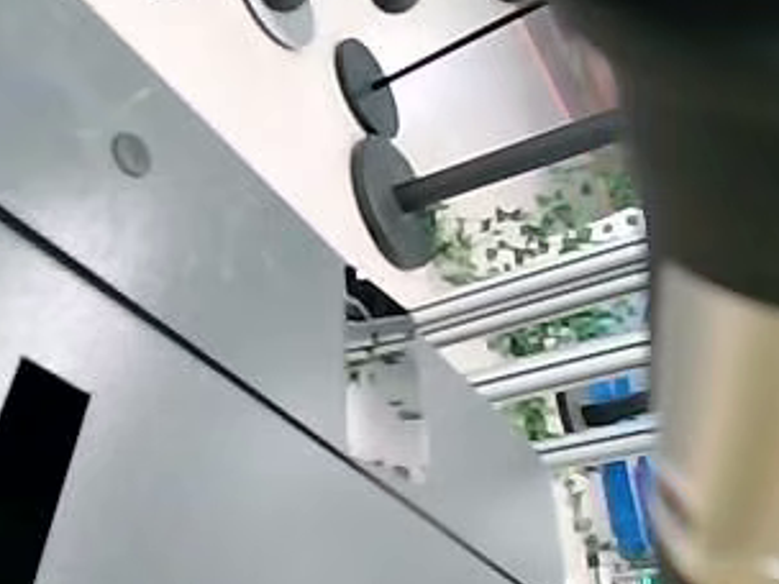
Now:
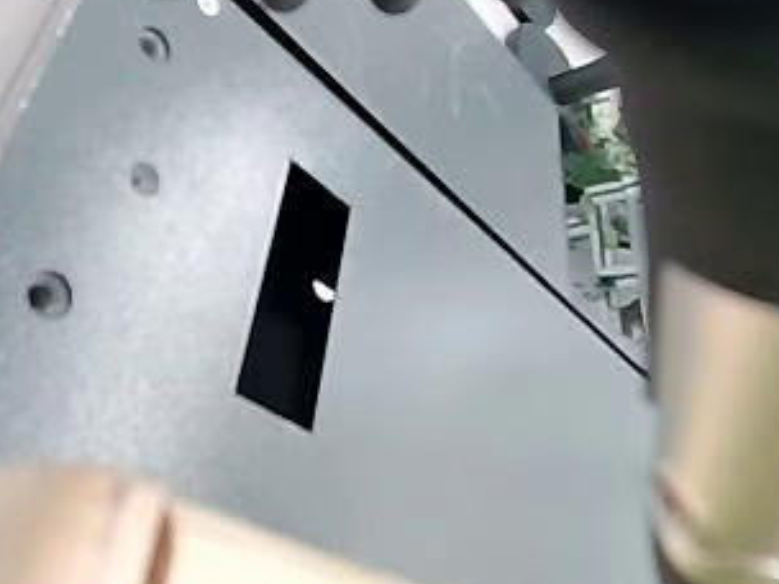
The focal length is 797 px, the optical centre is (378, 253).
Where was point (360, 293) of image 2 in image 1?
[94, 484]
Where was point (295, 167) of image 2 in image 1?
[26, 362]
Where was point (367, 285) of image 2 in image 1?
[105, 474]
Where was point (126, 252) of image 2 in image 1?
out of view
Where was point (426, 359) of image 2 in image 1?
[168, 544]
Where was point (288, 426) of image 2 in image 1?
out of view
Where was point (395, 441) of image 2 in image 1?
out of view
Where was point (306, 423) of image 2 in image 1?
out of view
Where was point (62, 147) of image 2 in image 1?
out of view
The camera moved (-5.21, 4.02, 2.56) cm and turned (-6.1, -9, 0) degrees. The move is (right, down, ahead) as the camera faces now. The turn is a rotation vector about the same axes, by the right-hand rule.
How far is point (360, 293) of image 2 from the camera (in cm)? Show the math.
In image 1: (94, 484)
Lens distortion: small
Without the rotation = (94, 484) rotated by (6.1, 9, 0) degrees = (234, 387)
Disparity in x = 234 - 360 = -126 px
Pixels from centre = 234 - 378 = -144 px
Depth = (focal length × move right - pixels from centre × move ahead) / disparity = (797 × (-5.21) - (-144) × 2.56) / (-126) = (-4152.37 - (-368.64)) / (-126) = -3783.73 / (-126) = 30.0 cm
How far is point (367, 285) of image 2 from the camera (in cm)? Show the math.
In image 1: (105, 474)
Lens distortion: small
Without the rotation = (105, 474) rotated by (6.1, 9, 0) degrees = (243, 378)
Disparity in x = 243 - 367 = -124 px
Pixels from centre = 243 - 378 = -135 px
Depth = (focal length × move right - pixels from centre × move ahead) / disparity = (797 × (-5.21) - (-135) × 2.56) / (-124) = (-4152.37 - (-345.6)) / (-124) = -3806.77 / (-124) = 30.7 cm
